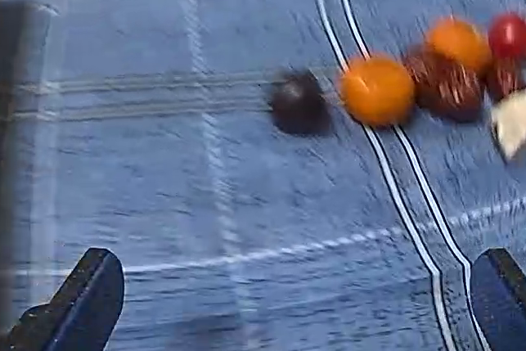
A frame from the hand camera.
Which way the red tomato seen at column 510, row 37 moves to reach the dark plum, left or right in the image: left.
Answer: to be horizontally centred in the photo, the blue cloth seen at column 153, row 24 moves right.
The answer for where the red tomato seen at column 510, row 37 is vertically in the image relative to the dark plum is up.
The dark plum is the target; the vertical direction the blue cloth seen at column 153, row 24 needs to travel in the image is down.
